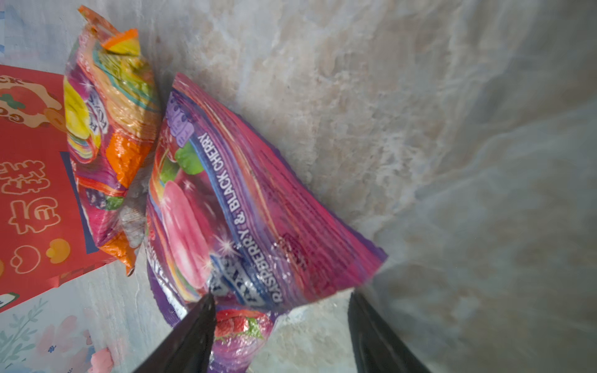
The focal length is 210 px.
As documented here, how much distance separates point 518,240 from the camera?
0.063 metres

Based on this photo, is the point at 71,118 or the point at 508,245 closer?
the point at 508,245

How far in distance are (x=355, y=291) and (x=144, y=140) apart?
132 mm

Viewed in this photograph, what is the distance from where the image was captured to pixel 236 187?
86mm

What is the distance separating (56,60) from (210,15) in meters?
0.300

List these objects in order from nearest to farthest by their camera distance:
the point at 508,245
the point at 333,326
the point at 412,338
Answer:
the point at 508,245, the point at 412,338, the point at 333,326

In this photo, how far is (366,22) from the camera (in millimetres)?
75

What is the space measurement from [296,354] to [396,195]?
0.107 m

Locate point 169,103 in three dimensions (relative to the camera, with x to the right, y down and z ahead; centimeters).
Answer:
(-6.0, -4.2, 11.2)

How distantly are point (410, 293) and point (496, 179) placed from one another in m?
0.049

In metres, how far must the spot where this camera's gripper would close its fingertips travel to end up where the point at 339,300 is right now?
0.030

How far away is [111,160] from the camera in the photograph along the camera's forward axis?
0.120 metres

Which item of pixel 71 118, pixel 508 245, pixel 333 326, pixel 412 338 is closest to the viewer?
pixel 508 245

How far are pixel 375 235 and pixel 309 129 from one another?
5.2 centimetres

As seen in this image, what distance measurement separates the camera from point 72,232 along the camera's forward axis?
197 millimetres

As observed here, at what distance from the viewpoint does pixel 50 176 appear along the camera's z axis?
19.1 centimetres

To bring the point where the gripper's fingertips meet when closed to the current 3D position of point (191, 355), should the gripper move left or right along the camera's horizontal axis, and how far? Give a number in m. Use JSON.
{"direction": "left", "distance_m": 0.026}

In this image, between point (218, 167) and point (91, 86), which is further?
point (91, 86)

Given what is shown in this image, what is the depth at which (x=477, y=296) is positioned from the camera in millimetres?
71

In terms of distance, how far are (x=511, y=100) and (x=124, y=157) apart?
6.44 inches

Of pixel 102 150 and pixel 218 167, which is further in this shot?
pixel 102 150

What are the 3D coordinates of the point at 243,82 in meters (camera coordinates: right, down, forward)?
(-0.020, -0.051, 0.110)

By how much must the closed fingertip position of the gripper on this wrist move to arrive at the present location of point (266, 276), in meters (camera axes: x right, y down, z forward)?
(-0.005, -0.019, -0.015)

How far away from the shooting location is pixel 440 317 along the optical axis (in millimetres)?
79

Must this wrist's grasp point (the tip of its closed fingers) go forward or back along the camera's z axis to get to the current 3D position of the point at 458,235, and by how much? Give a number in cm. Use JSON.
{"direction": "back", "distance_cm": 2.3}

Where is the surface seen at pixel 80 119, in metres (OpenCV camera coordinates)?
(-0.123, -0.038, 0.128)

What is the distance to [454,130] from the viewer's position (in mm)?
67
